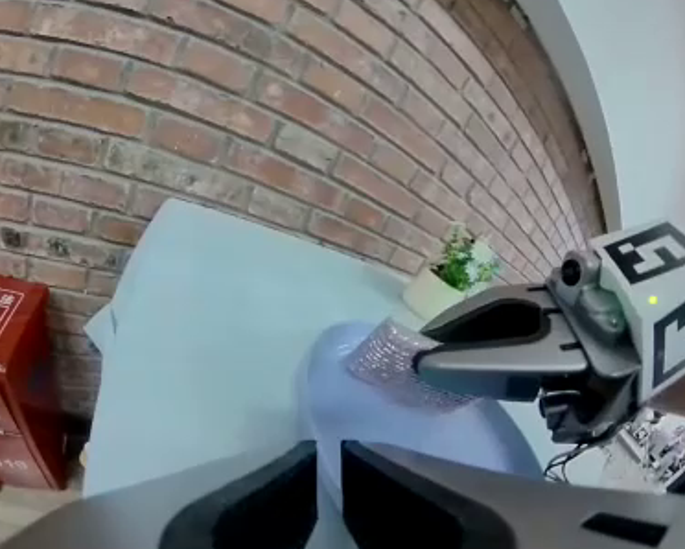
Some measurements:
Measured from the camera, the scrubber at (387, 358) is 175 millimeters away.
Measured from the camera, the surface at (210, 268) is 283 millimeters away.
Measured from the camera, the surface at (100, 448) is 87 millimeters away.
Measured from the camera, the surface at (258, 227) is 479 millimeters away.
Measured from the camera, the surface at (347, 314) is 356 millimeters away.
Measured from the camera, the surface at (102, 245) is 382 millimeters away.
